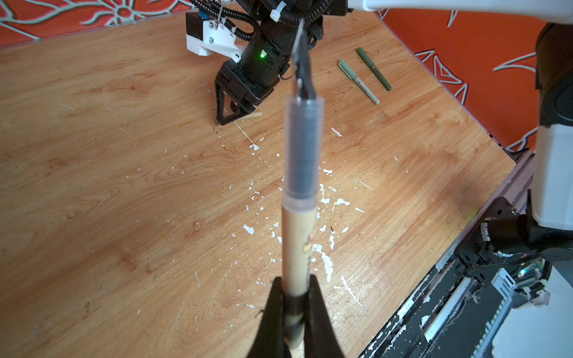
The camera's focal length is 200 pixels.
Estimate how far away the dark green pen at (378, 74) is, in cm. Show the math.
True size ≈ 13.8 cm
Opposite edges: (357, 48), (390, 90)
Apparent size = √((390 − 357)² + (90 − 48)²) = 53 px
Distance from the camera = focal length × true size ÷ apparent size = 200 × 13.8 ÷ 53 = 52.1 cm
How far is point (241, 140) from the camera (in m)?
0.38
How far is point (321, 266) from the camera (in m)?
0.33
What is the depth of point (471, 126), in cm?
52.0
